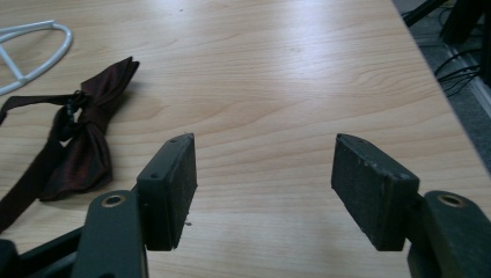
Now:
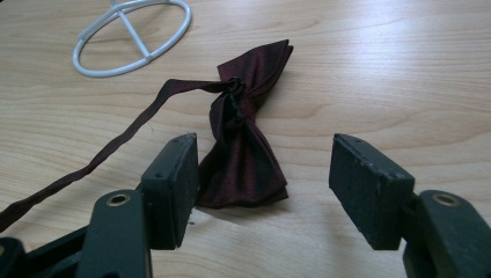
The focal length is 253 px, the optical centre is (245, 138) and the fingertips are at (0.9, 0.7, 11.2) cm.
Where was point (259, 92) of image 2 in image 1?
[105, 101]
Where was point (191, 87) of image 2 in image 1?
[31, 101]
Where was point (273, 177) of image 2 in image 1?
[101, 167]
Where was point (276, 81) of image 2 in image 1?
[122, 91]
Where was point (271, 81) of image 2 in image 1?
[116, 92]
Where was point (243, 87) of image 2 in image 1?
[88, 98]
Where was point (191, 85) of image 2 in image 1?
[31, 99]
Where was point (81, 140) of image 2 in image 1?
out of view
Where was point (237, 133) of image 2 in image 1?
[79, 136]
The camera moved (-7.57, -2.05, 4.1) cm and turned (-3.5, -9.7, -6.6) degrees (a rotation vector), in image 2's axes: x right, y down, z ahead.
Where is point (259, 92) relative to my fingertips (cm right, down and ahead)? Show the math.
In image 1: (105, 101)
Lens distortion: small
With the camera's turn undone = (105, 101) rotated by (3.5, 9.7, 6.6) degrees = (161, 76)
Parallax in x = 161 − 259 = -98 px
Pixels from centre = 161 − 245 = -84 px
Depth = (focal length × move right − pixels from centre × move ahead) / parallax = (253 × (-7.57) − (-84) × 4.1) / (-98) = (-1915.21 − (-344.4)) / (-98) = -1570.81 / (-98) = 16.0 cm
Right of the camera = (x − centre x) × depth / focal length = (259 − 245) × 16.0 / 253 = 0.9 cm
Down from the camera = (y − centre y) × depth / focal length = (92 − 138) × 16.0 / 253 = -2.9 cm
Offset = (right, down, depth) − fingertips = (0.9, -2.9, 16.0) − (0.9, 0.7, 11.2) = (0.0, -3.6, 4.8) cm
Between the fingers? no
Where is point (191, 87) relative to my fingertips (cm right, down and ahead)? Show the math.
In image 1: (31, 101)
Lens distortion: small
With the camera's turn undone = (31, 101) rotated by (3.5, 9.7, 6.6) degrees = (99, 70)
Parallax in x = 99 − 191 = -92 px
Pixels from centre = 99 − 245 = -146 px
Depth = (focal length × move right − pixels from centre × move ahead) / parallax = (253 × (-7.57) − (-146) × 4.1) / (-92) = (-1915.21 − (-598.6)) / (-92) = -1316.61 / (-92) = 14.3 cm
Right of the camera = (x − centre x) × depth / focal length = (191 − 245) × 14.3 / 253 = -3.1 cm
Down from the camera = (y − centre y) × depth / focal length = (87 − 138) × 14.3 / 253 = -2.9 cm
Offset = (right, down, depth) − fingertips = (-3.1, -2.9, 14.3) − (0.9, 0.7, 11.2) = (-4.0, -3.6, 3.1) cm
Between the fingers? no
